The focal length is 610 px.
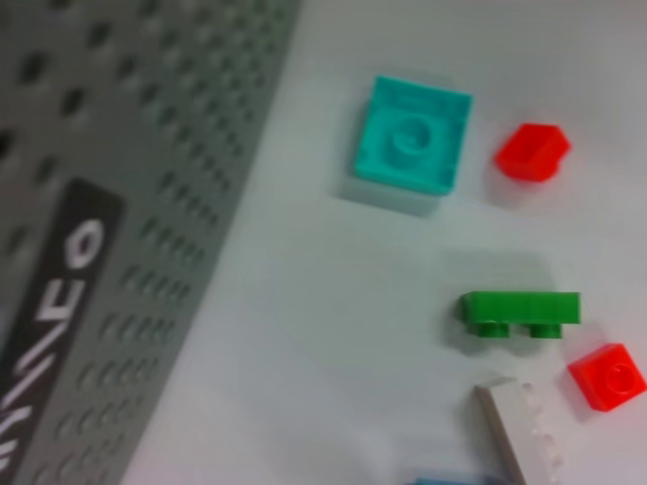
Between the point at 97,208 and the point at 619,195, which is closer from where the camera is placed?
the point at 97,208

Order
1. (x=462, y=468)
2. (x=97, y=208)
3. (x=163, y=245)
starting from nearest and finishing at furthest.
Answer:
(x=97, y=208) < (x=163, y=245) < (x=462, y=468)

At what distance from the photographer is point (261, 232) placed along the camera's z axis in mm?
203

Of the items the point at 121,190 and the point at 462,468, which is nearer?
the point at 121,190

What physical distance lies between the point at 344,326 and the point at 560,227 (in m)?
0.08

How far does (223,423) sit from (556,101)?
0.15 meters

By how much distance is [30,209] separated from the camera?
0.08m

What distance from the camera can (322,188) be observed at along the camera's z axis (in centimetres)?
20.5

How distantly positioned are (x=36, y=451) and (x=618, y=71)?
203 millimetres

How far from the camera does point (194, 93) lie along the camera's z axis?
0.405 feet

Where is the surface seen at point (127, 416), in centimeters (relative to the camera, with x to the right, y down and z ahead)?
(-4.8, 4.3, 15.8)

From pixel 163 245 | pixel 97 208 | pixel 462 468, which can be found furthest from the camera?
pixel 462 468

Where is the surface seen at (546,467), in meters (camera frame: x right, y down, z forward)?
(0.066, 0.064, 0.180)

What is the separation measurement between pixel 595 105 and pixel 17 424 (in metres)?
0.19

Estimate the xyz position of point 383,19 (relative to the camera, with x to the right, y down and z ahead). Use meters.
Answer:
(0.023, -0.078, 0.213)

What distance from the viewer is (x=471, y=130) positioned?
0.21m

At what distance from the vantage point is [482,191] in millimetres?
204

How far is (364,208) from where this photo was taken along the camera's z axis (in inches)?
8.02

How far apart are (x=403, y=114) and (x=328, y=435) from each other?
0.11 m

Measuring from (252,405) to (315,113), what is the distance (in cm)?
9.9

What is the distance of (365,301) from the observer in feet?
0.65

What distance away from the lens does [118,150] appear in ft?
0.33

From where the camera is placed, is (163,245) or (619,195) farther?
(619,195)
